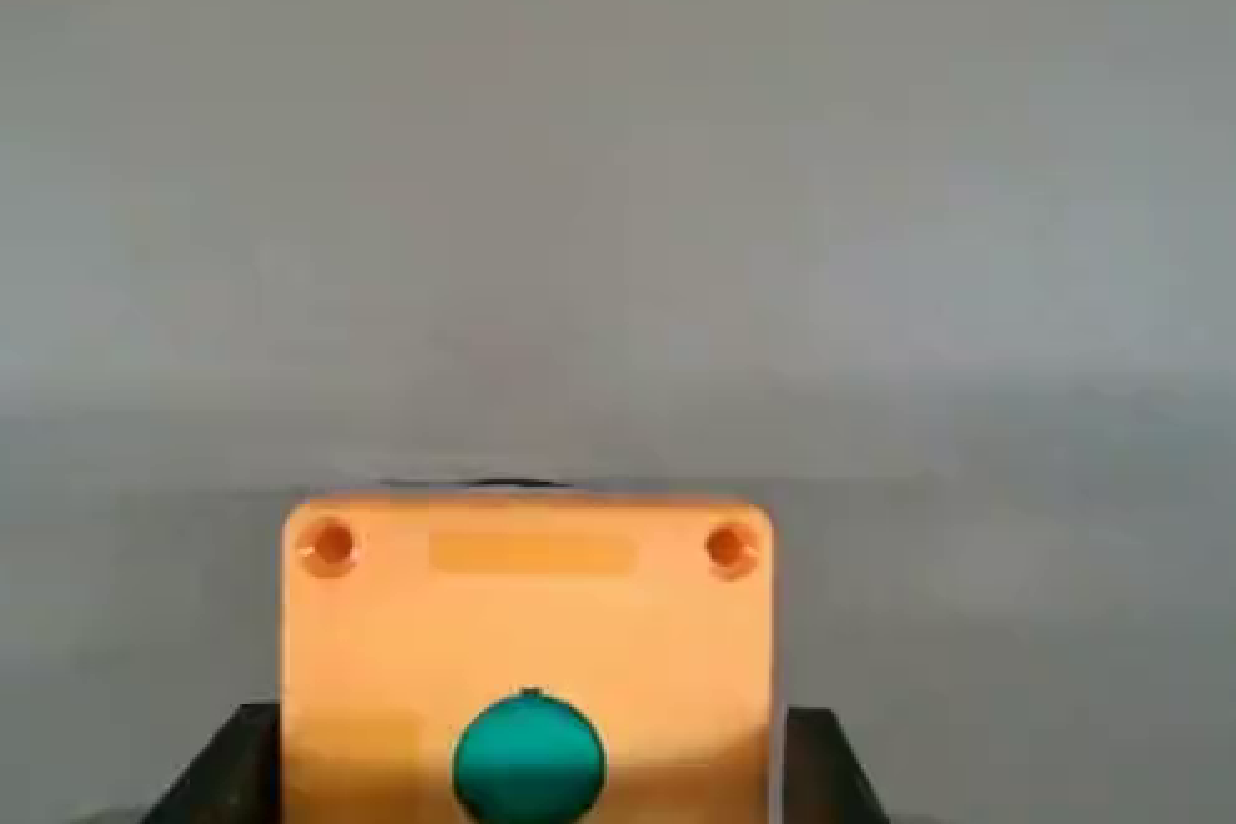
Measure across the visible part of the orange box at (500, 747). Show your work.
Physical span ≈ 6.9 cm
Edge pixels: (283, 747), (767, 747)
Span in the image = 767 - 283 = 484 px
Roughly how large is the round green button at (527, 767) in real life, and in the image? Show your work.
Physical span ≈ 2.1 cm
Edge pixels: (475, 820), (581, 714)
Span in the image = sqrt((581 - 475)^2 + (820 - 714)^2) = 150 px
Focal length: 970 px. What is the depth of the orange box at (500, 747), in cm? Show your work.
Distance from the camera = focal length * physical span / span in the image = 970 * 6.9 / 484 = 13.8 cm
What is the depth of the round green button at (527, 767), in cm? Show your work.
Distance from the camera = focal length * physical span / span in the image = 970 * 2.1 / 150 = 13.6 cm
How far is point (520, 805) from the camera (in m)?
0.138
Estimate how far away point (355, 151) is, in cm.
20.7
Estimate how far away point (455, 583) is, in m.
0.138
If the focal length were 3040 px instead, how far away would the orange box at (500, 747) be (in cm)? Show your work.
Distance from the camera = focal length * physical span / span in the image = 3040 * 6.9 / 484 = 43.3 cm
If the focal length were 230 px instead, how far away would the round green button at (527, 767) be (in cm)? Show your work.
Distance from the camera = focal length * physical span / span in the image = 230 * 2.1 / 150 = 3.2 cm
